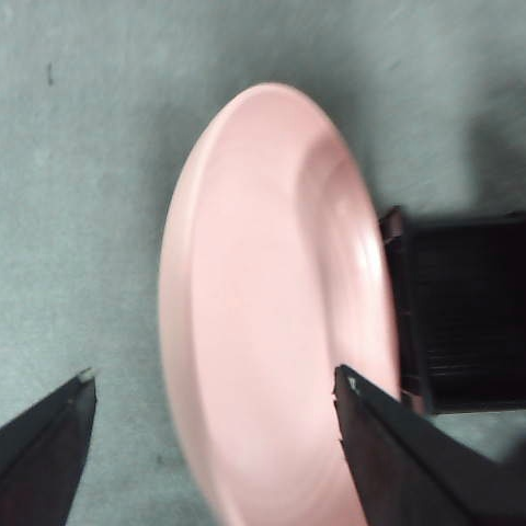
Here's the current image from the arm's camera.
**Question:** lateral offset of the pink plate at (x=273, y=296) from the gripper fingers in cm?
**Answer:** 2.7 cm right.

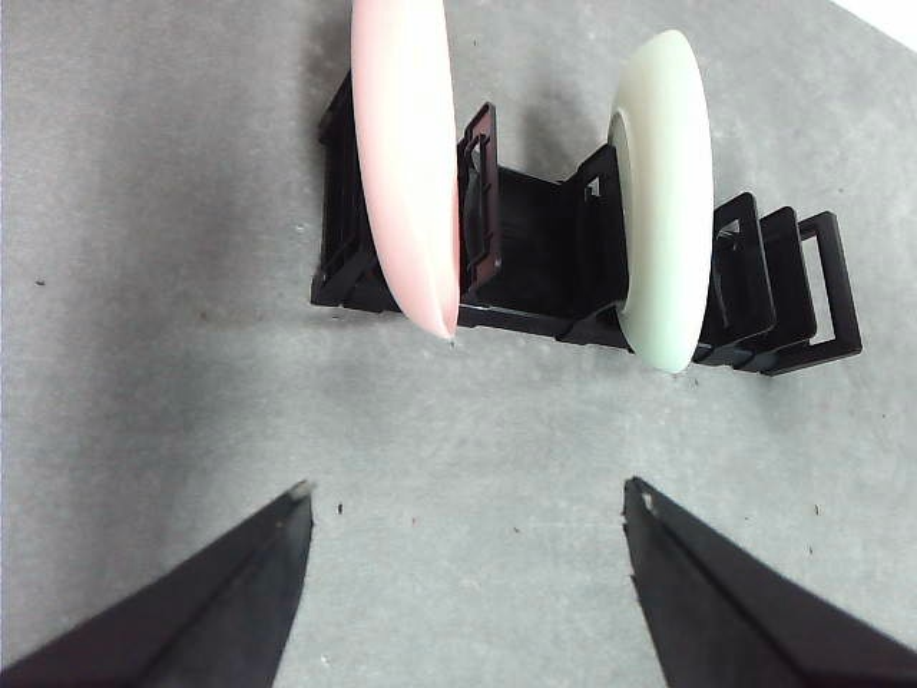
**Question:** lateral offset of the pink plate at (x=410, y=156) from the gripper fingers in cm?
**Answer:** 2.4 cm left.

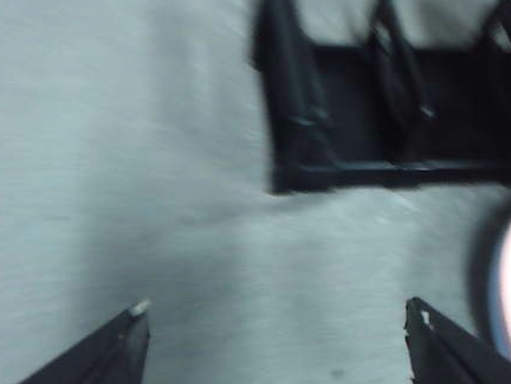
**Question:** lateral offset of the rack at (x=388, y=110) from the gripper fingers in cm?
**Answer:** 7.5 cm right.

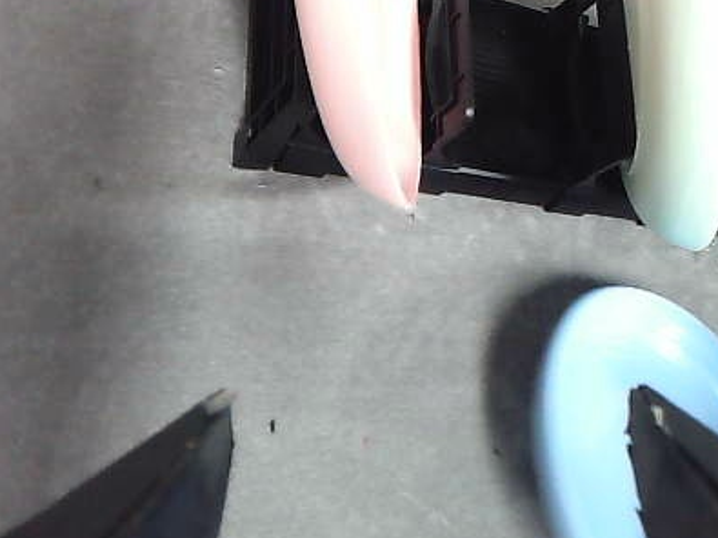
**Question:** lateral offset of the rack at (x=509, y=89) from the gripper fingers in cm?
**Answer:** 4.2 cm right.

